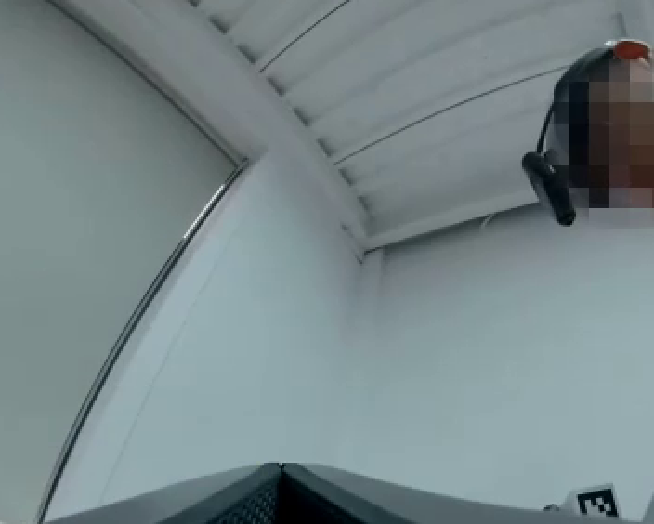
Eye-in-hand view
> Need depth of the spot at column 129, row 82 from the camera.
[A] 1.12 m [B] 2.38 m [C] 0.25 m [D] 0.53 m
A
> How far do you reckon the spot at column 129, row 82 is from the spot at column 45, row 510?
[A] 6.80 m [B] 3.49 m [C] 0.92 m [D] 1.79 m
D
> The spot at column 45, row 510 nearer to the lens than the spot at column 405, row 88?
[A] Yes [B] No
A
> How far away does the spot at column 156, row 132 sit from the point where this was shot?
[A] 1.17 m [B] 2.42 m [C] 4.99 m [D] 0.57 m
A
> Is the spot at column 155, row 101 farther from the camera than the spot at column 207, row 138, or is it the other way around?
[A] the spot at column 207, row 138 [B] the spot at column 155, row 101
A
